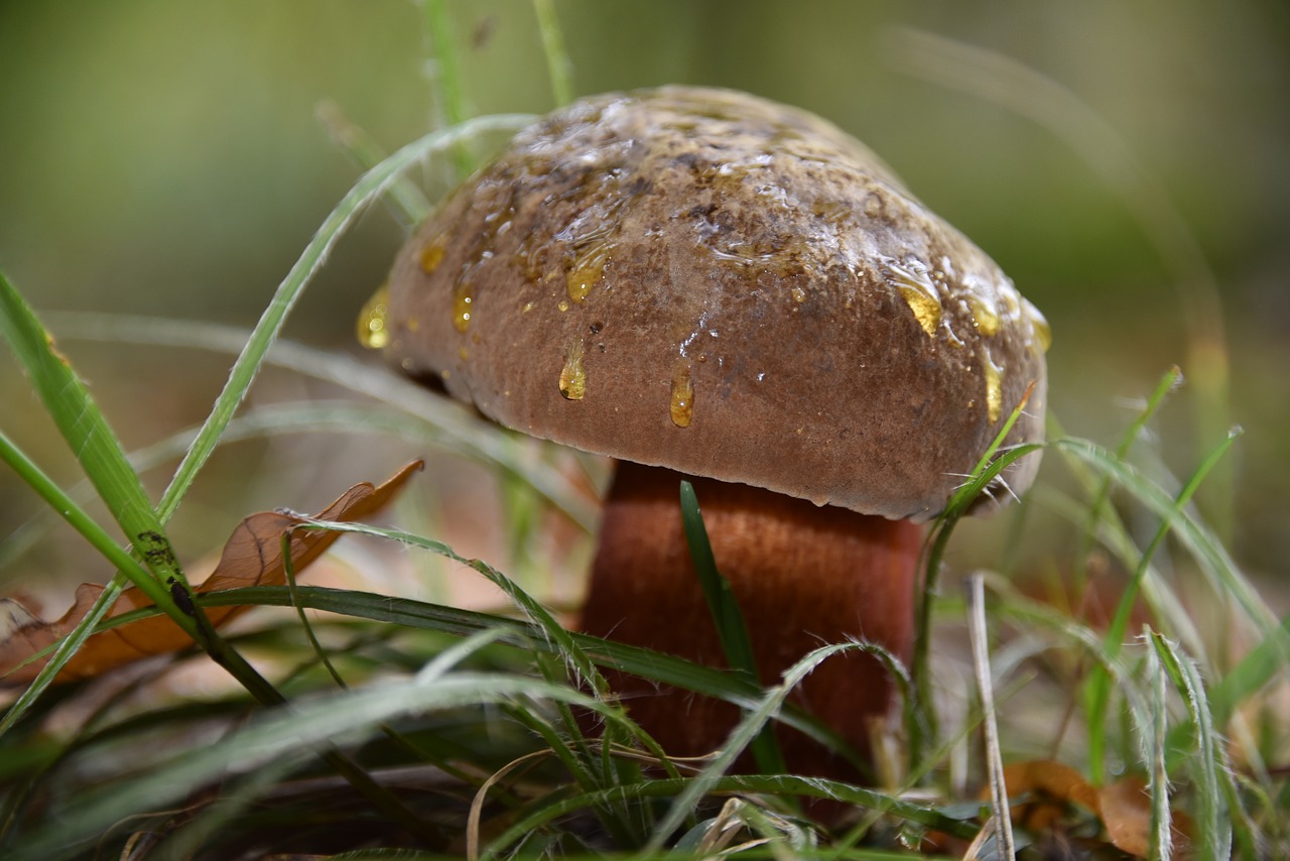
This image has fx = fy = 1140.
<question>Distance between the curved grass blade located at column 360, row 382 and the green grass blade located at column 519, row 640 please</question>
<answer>8.3 cm.</answer>
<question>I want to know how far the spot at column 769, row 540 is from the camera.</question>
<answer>14.7 cm.</answer>
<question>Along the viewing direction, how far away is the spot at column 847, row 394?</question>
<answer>12.2 cm.</answer>
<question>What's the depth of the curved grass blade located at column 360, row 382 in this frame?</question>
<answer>19.0 cm.</answer>
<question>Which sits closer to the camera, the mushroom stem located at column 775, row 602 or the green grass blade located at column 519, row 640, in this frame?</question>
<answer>The green grass blade.</answer>
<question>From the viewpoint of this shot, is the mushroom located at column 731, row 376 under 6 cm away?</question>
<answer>No.</answer>
